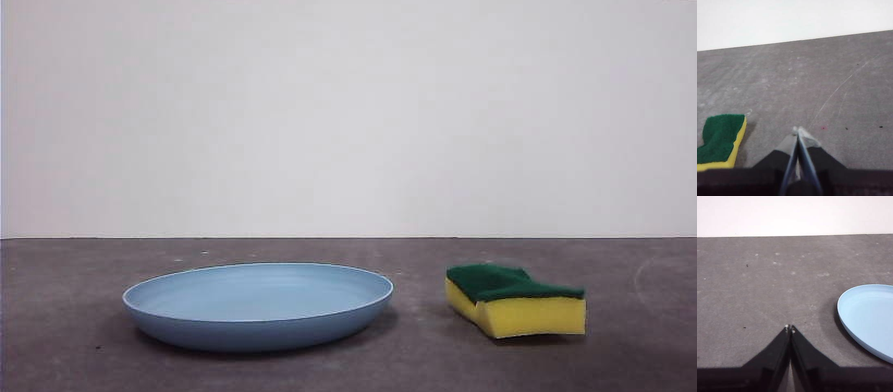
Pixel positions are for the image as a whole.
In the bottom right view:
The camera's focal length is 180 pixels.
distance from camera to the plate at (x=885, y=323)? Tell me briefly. The range from the camera to the plate at (x=885, y=323) is 32 centimeters.
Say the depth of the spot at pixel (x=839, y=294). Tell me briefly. The depth of the spot at pixel (x=839, y=294) is 40 centimeters.
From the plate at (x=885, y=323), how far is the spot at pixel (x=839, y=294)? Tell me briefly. The Euclidean distance from the plate at (x=885, y=323) to the spot at pixel (x=839, y=294) measures 11 centimeters.
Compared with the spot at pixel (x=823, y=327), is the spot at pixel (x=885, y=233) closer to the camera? No
